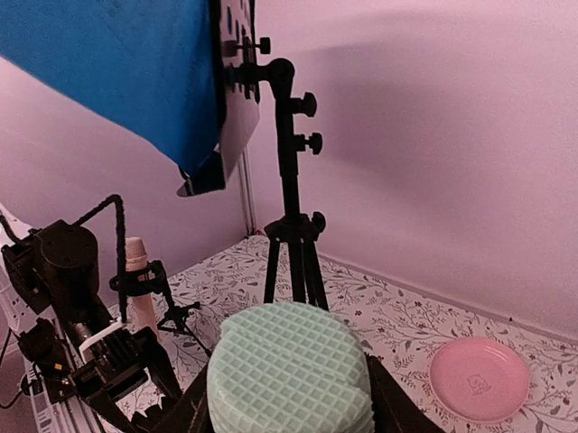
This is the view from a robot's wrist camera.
The estimated depth of the beige microphone seen at [144, 311] from the camera is 46.7 centimetres.
The distance between the lens and the tripod legs seen at [296, 270] is 40.3 centimetres.
Of the surface at [495, 409] and the surface at [434, 59], the camera is closer to the surface at [495, 409].
Between the surface at [179, 392] and the surface at [282, 62], the one lying at greater depth is the surface at [282, 62].
Between the surface at [447, 45] and the surface at [524, 371], the one that lies farther from the camera is the surface at [447, 45].
